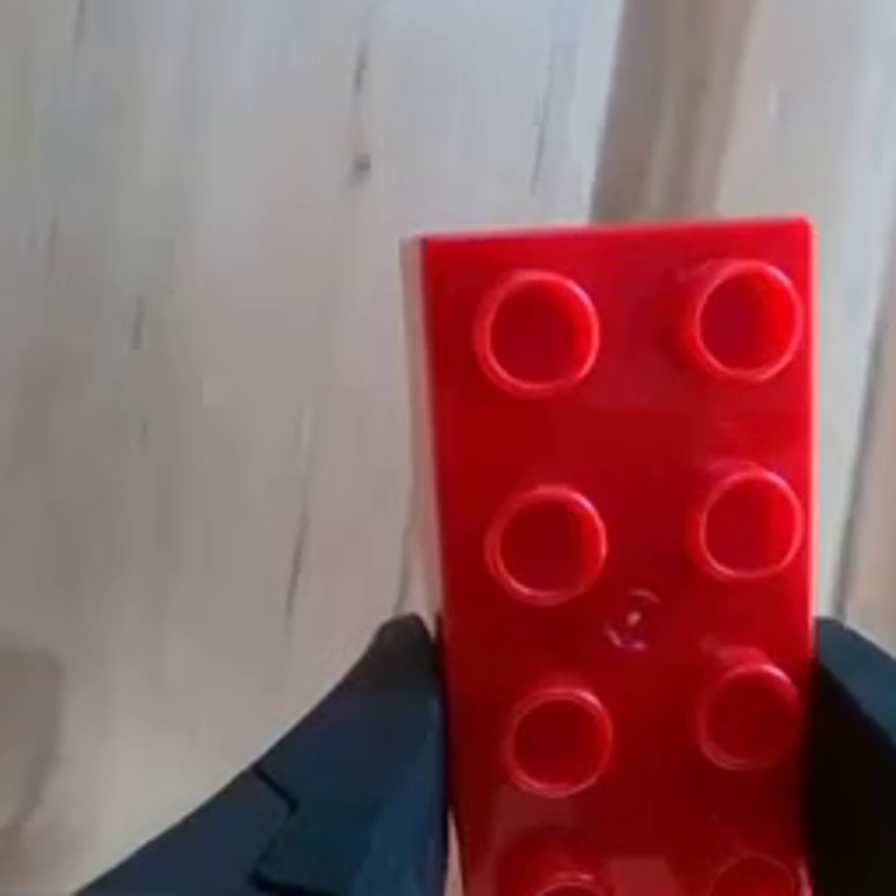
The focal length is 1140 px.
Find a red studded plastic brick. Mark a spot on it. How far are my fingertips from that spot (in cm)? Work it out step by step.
Where the fingertips would meet: pixel (612, 671), depth ≈ 10.9 cm
Red studded plastic brick: pixel (610, 334), depth ≈ 8.5 cm
Ahead = object depth − fingertip depth = 8.5 − 10.9 = -2.4 cm
Right of the fingertips ≈ -0.2 cm
Down from the fingertips ≈ -2.9 cm
Straight-line distance = √(ahead² + right² + down²) = √((-2.4)² + (-0.2)² + (-2.9)²) = 3.8 cm
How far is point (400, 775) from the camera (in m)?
0.07
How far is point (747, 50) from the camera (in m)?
0.15
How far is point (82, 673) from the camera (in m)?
0.14
